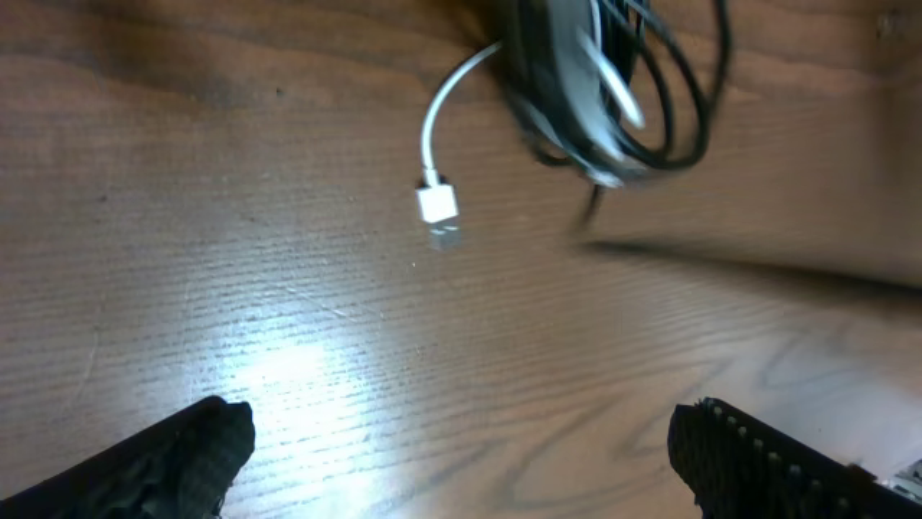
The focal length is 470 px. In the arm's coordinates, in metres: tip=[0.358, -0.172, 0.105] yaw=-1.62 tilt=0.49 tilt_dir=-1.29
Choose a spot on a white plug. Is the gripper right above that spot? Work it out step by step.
White plug: at (440, 205)
Where the gripper would land: (336, 265)
Offset right in the image ≈ 0.046 m
Offset up in the image ≈ 0.022 m
Image right, in the arm's axes = (cos(yaw), sin(yaw)) = (cos(-1.62), sin(-1.62)) = (-0.049, -0.999)
Image up, in the arm's axes = (-sin(yaw), cos(yaw)) = (0.999, -0.049)
Move = offset right × image right + offset up × image up = 0.046 × (-0.049, -0.999) + 0.022 × (0.999, -0.049) = (0.020, -0.047) m
New position = tip + move = (0.358, -0.172) + (0.020, -0.047) = (0.378, -0.219) m
Distance to move = √(0.020² + (-0.047)²) = 0.051 m
Lined up (within 0.02 m)? 0.051 ≥ 0.02, so no
